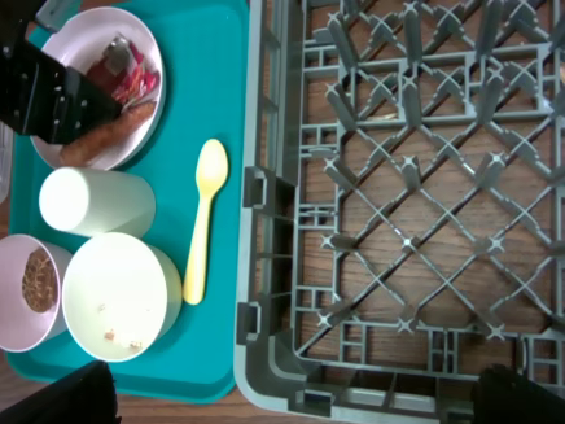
Prompt: Teleop here, how wide is the cup near 95,201 so I can set the jaws?
Response: The width across the cup near 95,201 works out to 2.3 in.

Prompt: What distance is there between the cup near 95,201 and the yellow spoon near 213,164?
Response: As the crow flies, the cup near 95,201 to the yellow spoon near 213,164 is 4.4 in.

Prompt: Say the depth of the yellow spoon.
Response: In this image, the depth of the yellow spoon is roughly 16.0 in.

Prompt: From the camera, how far is the cup near 95,201?
Response: The camera sees the cup near 95,201 at a depth of 14.4 in.

